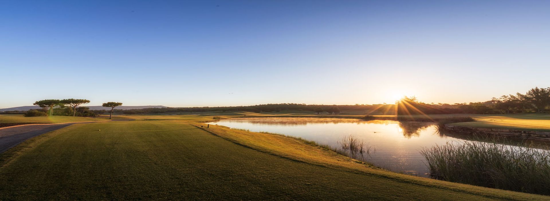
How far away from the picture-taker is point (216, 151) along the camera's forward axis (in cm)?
1020

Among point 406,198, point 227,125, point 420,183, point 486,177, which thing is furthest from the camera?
point 227,125

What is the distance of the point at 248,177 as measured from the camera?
21.3 ft

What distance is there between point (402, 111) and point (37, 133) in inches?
3391

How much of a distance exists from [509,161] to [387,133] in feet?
64.3

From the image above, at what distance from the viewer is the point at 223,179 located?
6.33 meters

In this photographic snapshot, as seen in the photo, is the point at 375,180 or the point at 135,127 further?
the point at 135,127

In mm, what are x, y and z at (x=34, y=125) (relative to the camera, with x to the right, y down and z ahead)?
(-23426, 2383, 21406)

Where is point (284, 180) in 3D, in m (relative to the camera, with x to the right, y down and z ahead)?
(0.26, 2.29, 6.29)

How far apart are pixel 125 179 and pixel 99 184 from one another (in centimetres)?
55

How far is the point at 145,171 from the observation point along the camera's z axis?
6.98m

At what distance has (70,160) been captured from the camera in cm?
793

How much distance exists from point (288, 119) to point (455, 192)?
175 ft

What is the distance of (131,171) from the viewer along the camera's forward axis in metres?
6.87

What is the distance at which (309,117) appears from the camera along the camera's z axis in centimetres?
6438

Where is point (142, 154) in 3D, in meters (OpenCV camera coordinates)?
(-5.49, 2.25, 9.12)

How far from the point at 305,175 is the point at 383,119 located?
54278mm

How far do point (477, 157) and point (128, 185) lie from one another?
41.8 feet

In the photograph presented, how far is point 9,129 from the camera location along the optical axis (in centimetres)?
1728

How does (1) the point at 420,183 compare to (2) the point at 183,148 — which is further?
(2) the point at 183,148

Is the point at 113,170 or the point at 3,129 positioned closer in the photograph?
the point at 113,170

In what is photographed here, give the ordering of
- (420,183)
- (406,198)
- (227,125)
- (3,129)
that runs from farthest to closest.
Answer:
(227,125)
(3,129)
(420,183)
(406,198)

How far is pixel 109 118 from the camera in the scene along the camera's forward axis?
142 ft
